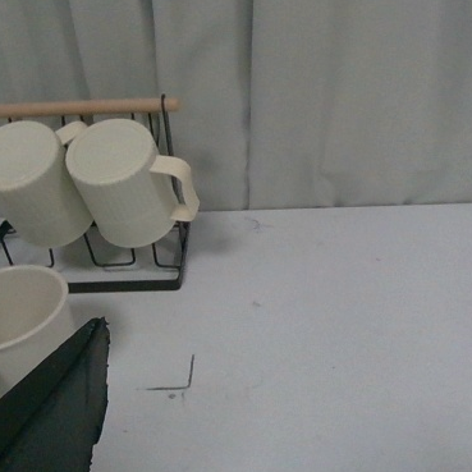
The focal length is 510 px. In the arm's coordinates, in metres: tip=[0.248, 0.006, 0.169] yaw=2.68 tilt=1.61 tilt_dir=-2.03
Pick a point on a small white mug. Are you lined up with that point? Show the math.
Small white mug: pixel (15, 163)
Where the gripper would land if lowered vertically: below the image
Error right in the image ≈ -0.208 m
Error up in the image ≈ 0.305 m
Image right, in the arm's axes = (cos(yaw), sin(yaw)) = (cos(2.68), sin(2.68)) = (-0.895, 0.445)
Image up, in the arm's axes = (-sin(yaw), cos(yaw)) = (-0.445, -0.895)
Move = error right × image right + error up × image up = -0.208 × (-0.895, 0.445) + 0.305 × (-0.445, -0.895) = (0.050, -0.366) m
Target = tip + move = (0.248, 0.006) + (0.050, -0.366) = (0.298, -0.360) m
Distance to move = √(0.050² + (-0.366)²) = 0.369 m
Lined up (within 0.02 m)? 0.369 ≥ 0.02, so no
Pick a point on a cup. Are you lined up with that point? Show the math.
Cup: pixel (118, 169)
Where the gripper would land if lowered vertically: below the image
Error right in the image ≈ -0.121 m
Error up in the image ≈ 0.298 m
Image right, in the arm's axes = (cos(yaw), sin(yaw)) = (cos(2.68), sin(2.68)) = (-0.895, 0.445)
Image up, in the arm's axes = (-sin(yaw), cos(yaw)) = (-0.445, -0.895)
Move = error right × image right + error up × image up = -0.121 × (-0.895, 0.445) + 0.298 × (-0.445, -0.895) = (-0.024, -0.321) m
Target = tip + move = (0.248, 0.006) + (-0.024, -0.321) = (0.224, -0.315) m
Distance to move = √((-0.024)² + (-0.321)²) = 0.322 m
Lined up (within 0.02 m)? 0.322 ≥ 0.02, so no
